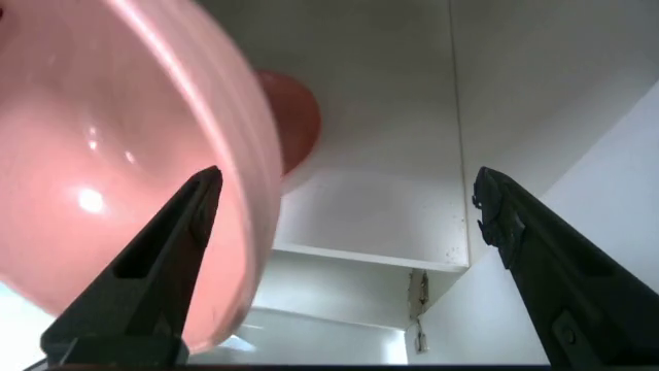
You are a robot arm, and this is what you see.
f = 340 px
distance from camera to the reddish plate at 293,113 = 34.8 centimeters.
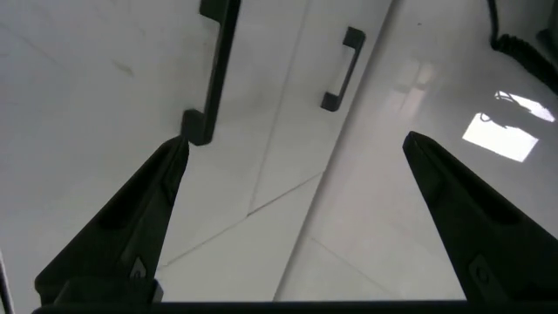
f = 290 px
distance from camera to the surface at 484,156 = 47.2 centimeters.
